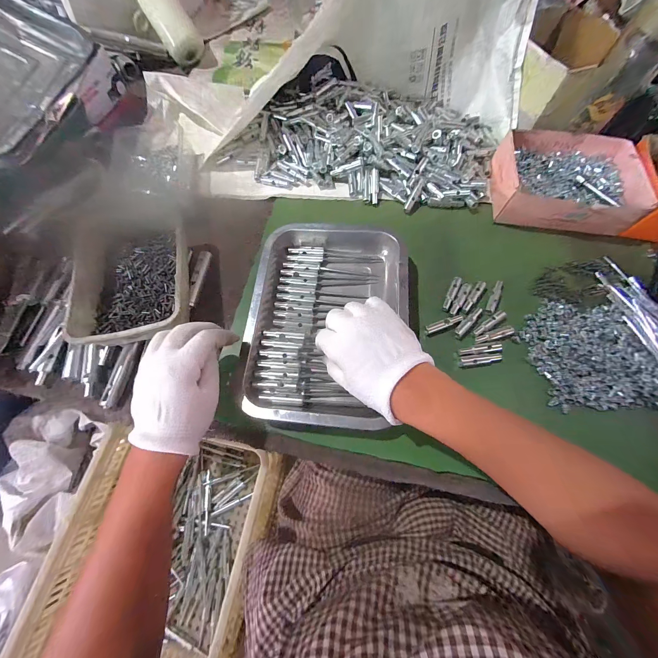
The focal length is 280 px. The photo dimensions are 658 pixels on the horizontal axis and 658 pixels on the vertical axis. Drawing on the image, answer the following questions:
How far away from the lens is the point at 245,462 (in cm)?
81.8

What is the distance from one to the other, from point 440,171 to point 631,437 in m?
0.41

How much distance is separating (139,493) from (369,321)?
243 millimetres

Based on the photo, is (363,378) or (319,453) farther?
(319,453)

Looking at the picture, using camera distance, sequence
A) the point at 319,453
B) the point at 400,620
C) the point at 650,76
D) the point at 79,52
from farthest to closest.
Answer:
the point at 79,52 → the point at 650,76 → the point at 319,453 → the point at 400,620

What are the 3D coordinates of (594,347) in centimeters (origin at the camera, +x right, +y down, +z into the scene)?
(32.5, 2.2, 34.3)

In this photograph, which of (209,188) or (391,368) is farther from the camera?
(209,188)

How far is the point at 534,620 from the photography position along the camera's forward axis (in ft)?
1.04

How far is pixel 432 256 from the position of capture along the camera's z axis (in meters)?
0.52

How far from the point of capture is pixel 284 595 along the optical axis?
324 millimetres

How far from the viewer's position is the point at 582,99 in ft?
1.35

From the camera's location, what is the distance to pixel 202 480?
2.607ft

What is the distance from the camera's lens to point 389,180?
0.45 metres

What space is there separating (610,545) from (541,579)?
0.25 meters

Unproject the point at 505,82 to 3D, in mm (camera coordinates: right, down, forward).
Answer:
(288, -401, 457)

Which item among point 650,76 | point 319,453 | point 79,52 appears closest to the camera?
point 319,453

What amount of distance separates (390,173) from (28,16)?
57.8 centimetres

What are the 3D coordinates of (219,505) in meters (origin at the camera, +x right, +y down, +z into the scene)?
(-0.304, 0.489, 0.778)

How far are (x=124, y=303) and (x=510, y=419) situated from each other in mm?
450

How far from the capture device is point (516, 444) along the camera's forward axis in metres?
0.24

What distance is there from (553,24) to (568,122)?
191 mm

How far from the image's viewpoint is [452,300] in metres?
0.37

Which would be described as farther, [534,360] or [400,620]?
[534,360]
